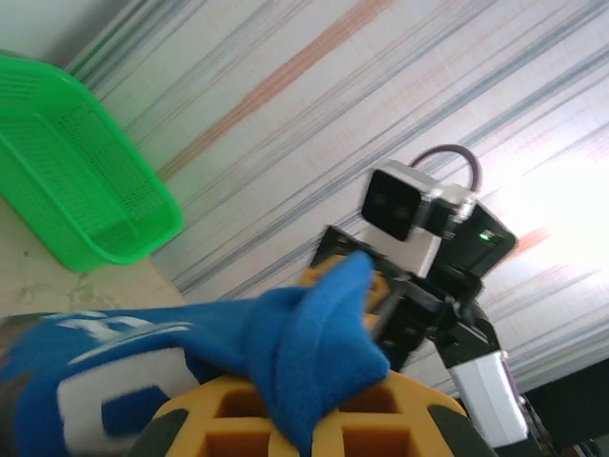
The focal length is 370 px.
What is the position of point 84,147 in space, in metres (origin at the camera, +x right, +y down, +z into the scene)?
(-0.429, -0.156, 0.728)

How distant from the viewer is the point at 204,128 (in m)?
0.743

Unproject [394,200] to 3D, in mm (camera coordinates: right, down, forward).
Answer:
(60, -16, 239)

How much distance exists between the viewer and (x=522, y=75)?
642 mm

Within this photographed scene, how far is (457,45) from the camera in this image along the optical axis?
25.34 inches

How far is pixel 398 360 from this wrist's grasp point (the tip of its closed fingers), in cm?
18.4

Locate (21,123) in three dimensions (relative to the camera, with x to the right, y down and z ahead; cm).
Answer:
(-49.7, -18.3, 65.3)

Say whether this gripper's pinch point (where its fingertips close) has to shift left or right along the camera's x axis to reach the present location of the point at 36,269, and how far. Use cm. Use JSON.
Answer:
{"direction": "left", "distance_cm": 38.3}

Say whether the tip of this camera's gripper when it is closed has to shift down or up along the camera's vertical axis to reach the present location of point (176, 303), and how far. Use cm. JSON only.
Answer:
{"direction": "down", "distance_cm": 12.1}

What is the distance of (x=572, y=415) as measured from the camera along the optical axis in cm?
84.4

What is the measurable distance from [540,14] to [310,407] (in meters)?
0.783

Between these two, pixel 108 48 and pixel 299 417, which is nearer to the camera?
pixel 299 417

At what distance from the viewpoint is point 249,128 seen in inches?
28.77

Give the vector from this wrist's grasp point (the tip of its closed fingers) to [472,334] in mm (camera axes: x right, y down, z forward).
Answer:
(156, 65, 242)

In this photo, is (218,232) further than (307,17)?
Yes

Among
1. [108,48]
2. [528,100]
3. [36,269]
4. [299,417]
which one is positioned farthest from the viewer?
[108,48]

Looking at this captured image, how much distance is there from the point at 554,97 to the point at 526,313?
420mm

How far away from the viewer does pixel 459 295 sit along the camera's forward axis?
0.330 metres

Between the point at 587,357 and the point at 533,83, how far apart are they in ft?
1.834

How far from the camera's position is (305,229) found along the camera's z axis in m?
0.770

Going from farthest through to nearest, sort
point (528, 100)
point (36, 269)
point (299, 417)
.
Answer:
point (528, 100) > point (36, 269) > point (299, 417)

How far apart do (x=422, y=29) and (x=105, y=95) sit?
625mm

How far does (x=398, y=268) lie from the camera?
0.847 ft

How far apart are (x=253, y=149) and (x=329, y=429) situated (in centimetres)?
71.5

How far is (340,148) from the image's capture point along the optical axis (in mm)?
718

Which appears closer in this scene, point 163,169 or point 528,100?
point 528,100
